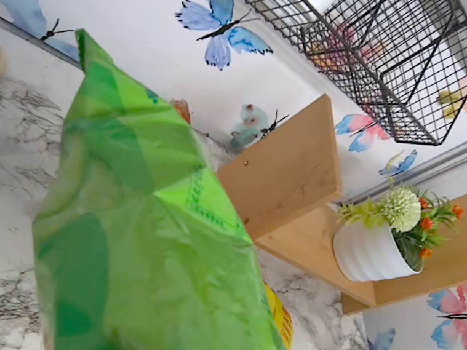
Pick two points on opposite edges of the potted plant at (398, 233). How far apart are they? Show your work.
Physical size ≈ 13.6 cm
Endpoints: (391, 188), (405, 275)
Apparent size = sqrt((405 - 391)^2 + (275 - 188)^2) = 88 px
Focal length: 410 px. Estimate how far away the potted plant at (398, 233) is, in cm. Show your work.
Depth = focal length * physical size / apparent size = 410 * 13.6 / 88 = 63.4 cm
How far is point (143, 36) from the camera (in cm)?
54.4
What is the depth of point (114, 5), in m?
0.504
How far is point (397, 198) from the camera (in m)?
0.634
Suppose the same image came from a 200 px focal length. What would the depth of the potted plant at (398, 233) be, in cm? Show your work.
Depth = focal length * physical size / apparent size = 200 * 13.6 / 88 = 30.9 cm
